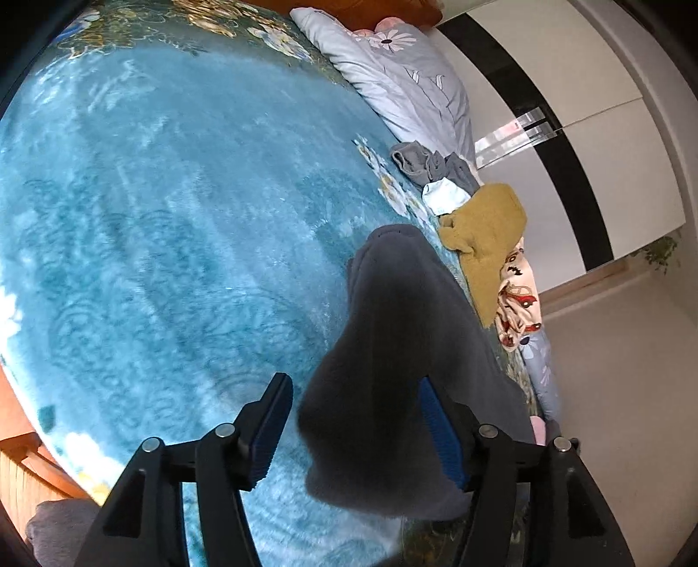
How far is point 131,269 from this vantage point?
10.3cm

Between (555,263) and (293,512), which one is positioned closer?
(293,512)

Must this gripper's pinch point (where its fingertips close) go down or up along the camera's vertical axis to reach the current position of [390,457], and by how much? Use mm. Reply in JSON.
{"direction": "down", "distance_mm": 49}

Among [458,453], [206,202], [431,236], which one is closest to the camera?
[458,453]

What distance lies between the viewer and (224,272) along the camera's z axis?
0.480 feet

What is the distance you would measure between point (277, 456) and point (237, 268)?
0.374 ft

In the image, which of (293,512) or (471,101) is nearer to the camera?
(293,512)

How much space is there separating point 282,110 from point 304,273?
23.4cm

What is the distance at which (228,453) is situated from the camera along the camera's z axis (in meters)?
0.064

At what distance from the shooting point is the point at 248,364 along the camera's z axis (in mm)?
139

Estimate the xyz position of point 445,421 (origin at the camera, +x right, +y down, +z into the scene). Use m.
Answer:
(0.032, 0.040, 0.083)

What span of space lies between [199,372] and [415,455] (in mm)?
127

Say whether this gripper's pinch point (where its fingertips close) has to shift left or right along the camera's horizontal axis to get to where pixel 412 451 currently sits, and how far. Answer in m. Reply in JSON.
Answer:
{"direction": "right", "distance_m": 0.034}

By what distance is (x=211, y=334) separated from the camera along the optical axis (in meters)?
0.129

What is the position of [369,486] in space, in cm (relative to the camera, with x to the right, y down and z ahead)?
(0.9, 9.7, 12.2)

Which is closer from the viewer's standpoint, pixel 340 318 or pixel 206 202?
pixel 206 202

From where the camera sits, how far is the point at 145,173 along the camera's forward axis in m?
0.117

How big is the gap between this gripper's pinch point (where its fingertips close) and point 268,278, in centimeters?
8.6

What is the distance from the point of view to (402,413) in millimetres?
145

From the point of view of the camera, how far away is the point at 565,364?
7.098ft

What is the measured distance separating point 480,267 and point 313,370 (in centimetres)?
45.3

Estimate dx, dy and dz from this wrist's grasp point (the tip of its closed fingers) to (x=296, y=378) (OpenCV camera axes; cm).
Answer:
(-3.5, 0.9, 2.8)

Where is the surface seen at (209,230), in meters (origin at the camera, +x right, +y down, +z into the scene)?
(-0.090, -0.048, 0.145)

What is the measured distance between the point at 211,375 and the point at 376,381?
0.298 ft

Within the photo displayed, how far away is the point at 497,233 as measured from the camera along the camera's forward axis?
0.525 meters

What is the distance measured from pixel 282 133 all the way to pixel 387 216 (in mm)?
175

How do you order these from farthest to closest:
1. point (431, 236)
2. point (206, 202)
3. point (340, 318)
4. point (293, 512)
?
point (431, 236) → point (340, 318) → point (206, 202) → point (293, 512)
